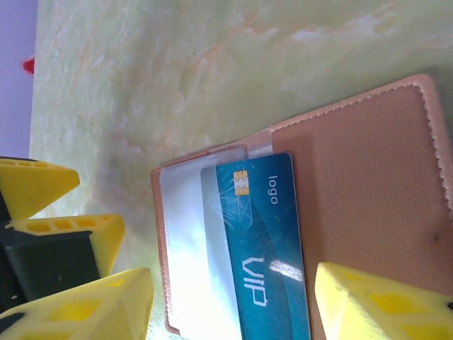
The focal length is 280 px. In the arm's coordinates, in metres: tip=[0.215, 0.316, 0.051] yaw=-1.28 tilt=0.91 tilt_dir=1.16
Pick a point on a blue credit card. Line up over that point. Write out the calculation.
Blue credit card: pixel (265, 241)
Spot straight below the gripper: (290, 260)
Offset right in the picture ≈ -0.013 m
Offset up in the picture ≈ 0.007 m
Picture right, in the arm's axes = (cos(yaw), sin(yaw)) = (cos(-1.28), sin(-1.28)) = (0.287, -0.958)
Picture up, in the arm's axes = (-sin(yaw), cos(yaw)) = (0.958, 0.287)
Move = offset right · picture right + offset up · picture up = -0.013 · (0.287, -0.958) + 0.007 · (0.958, 0.287) = (0.003, 0.014) m
New position = tip + move = (0.215, 0.316) + (0.003, 0.014) = (0.218, 0.330) m
Distance to move = √(0.003² + 0.014²) = 0.014 m
Already lined up (within 0.02 m)? 0.014 < 0.02, so yes
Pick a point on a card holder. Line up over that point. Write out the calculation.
Card holder: pixel (368, 184)
Spot straight below the gripper: (290, 260)
Offset right in the picture ≈ 0.033 m
Offset up in the picture ≈ 0.031 m
Picture right, in the arm's axes = (cos(yaw), sin(yaw)) = (cos(-1.28), sin(-1.28)) = (0.287, -0.958)
Picture up, in the arm's axes = (-sin(yaw), cos(yaw)) = (0.958, 0.287)
Move = offset right · picture right + offset up · picture up = 0.033 · (0.287, -0.958) + 0.031 · (0.958, 0.287) = (0.039, -0.023) m
New position = tip + move = (0.215, 0.316) + (0.039, -0.023) = (0.254, 0.293) m
Distance to move = √(0.039² + (-0.023)²) = 0.045 m
Already lined up (within 0.02 m)? 0.045 ≥ 0.02, so no
